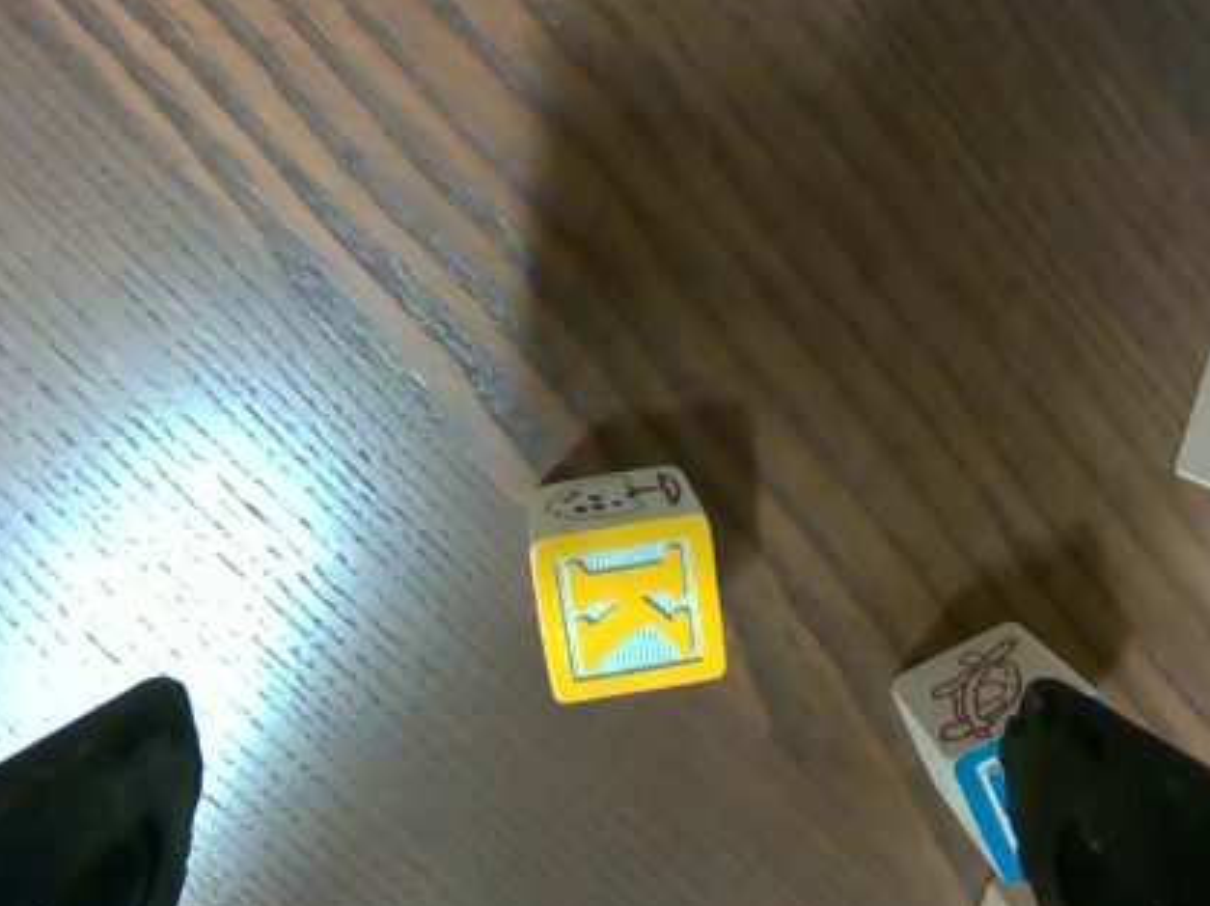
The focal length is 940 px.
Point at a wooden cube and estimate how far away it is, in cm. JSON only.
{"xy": [623, 557], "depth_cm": 15.4}
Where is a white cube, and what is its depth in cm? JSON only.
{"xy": [956, 693], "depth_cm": 18.3}
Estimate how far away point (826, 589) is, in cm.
19.0
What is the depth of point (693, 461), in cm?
18.3
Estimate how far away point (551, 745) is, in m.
0.193
